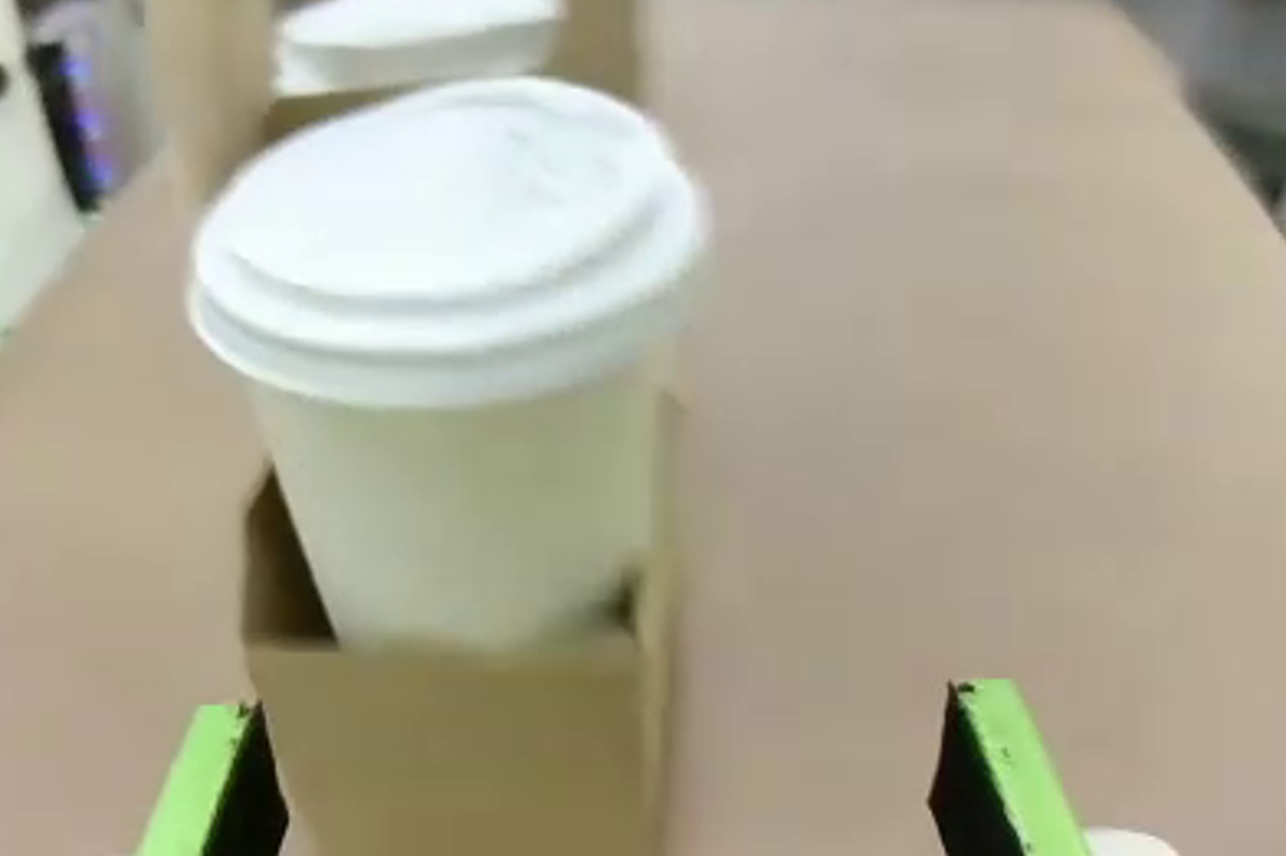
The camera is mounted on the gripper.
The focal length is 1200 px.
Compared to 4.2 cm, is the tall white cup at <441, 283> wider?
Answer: yes
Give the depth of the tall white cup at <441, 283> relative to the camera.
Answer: I'd say 17.6 cm.
